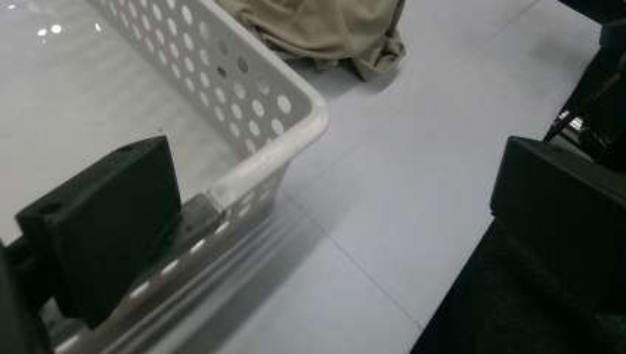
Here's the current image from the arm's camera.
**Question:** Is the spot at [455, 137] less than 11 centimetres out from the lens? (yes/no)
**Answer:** no

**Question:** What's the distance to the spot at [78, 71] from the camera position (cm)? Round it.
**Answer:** 22 centimetres from the camera.

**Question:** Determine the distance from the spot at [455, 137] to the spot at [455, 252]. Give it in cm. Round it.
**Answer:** About 11 centimetres apart.

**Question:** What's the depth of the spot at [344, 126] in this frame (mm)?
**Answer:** It's 249 millimetres away.

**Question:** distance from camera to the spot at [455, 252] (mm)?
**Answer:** Depth: 212 millimetres.

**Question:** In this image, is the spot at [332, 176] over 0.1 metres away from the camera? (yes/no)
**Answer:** yes

